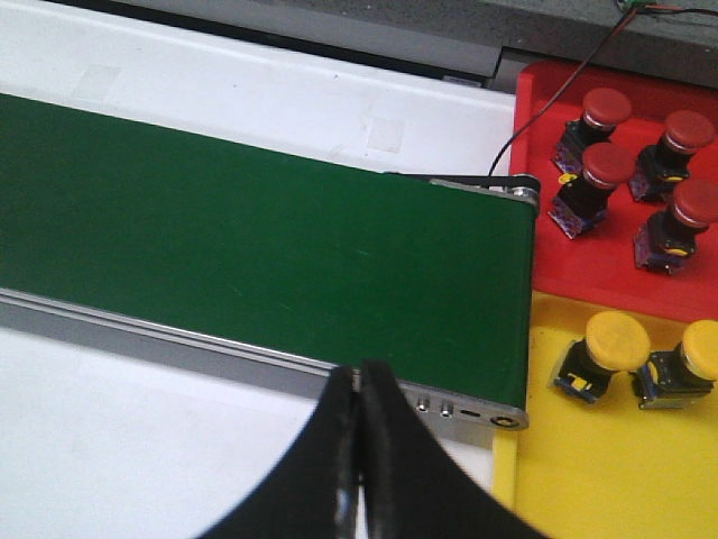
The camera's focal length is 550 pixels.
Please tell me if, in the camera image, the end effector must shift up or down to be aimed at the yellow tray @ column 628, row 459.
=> down
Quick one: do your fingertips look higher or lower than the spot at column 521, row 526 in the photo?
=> higher
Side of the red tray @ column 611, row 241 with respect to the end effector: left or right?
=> right
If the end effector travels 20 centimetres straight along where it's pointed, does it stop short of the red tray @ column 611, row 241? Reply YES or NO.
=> YES
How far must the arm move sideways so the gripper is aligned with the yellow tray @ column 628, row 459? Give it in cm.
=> right by 17.5 centimetres
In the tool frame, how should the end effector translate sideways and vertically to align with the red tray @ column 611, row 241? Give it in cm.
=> right by 20.6 centimetres, down by 7.9 centimetres
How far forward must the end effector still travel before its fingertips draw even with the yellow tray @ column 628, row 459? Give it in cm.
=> 20.0 centimetres
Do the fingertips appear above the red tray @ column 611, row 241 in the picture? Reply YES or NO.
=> NO
